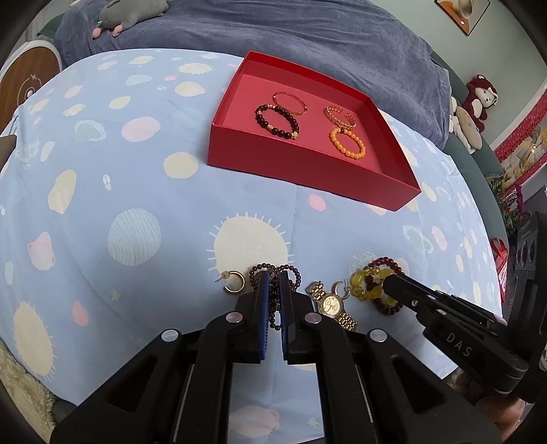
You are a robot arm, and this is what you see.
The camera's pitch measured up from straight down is 33 degrees.
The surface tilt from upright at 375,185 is 1 degree.
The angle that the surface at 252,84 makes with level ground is 1 degree.
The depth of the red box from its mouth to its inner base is 0.048 m.
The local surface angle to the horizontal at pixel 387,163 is 87 degrees.
